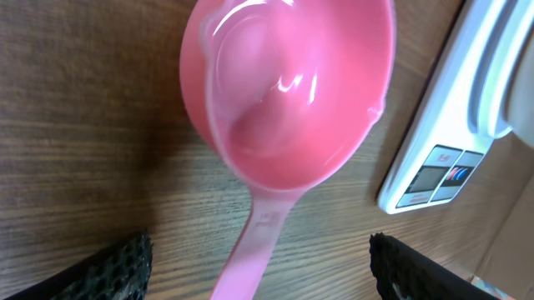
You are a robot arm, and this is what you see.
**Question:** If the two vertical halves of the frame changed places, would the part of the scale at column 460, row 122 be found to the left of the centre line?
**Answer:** yes

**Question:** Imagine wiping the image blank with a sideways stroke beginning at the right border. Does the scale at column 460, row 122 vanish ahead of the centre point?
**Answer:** yes

